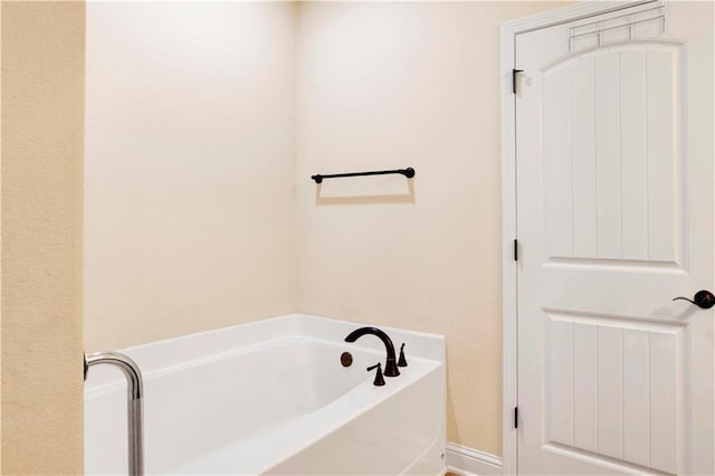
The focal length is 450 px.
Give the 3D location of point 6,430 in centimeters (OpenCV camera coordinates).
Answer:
(-36, 20, 46)

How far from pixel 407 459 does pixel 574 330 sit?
88 cm

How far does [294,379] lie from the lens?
2477 mm

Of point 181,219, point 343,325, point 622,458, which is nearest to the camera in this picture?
point 622,458

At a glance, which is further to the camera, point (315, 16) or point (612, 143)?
point (315, 16)

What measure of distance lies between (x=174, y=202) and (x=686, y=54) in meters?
2.17

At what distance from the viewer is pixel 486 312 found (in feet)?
6.93

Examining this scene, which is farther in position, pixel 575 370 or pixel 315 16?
pixel 315 16

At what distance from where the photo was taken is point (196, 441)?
196cm

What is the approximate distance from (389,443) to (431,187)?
1.20 meters

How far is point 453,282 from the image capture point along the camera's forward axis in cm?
221

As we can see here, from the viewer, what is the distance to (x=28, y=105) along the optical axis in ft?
1.57

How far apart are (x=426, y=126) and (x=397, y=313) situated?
3.20 ft

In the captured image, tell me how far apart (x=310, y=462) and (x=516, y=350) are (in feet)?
3.57

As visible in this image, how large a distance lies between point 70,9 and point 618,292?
6.29 feet

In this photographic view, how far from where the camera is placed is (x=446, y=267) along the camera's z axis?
223 cm

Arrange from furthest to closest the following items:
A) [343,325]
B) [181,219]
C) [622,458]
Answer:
[343,325] → [181,219] → [622,458]

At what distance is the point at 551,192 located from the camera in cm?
193

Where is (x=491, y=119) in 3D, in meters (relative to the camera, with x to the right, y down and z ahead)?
(0.62, -0.55, 2.09)

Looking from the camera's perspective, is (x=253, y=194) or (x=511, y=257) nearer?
(x=511, y=257)

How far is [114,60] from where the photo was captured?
1884 millimetres

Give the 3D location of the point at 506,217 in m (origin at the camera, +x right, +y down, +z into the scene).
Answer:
(0.67, -0.09, 2.03)

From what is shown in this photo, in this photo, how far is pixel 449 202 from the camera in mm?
2213
